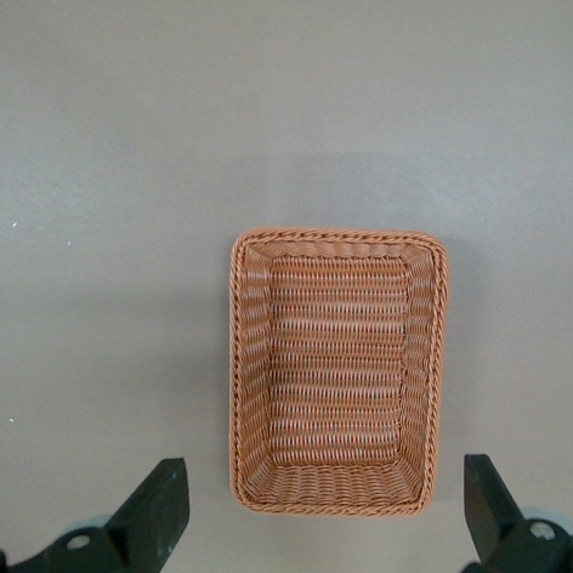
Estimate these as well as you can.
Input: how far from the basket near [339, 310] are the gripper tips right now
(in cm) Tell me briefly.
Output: About 42.3 cm from the basket near [339, 310].
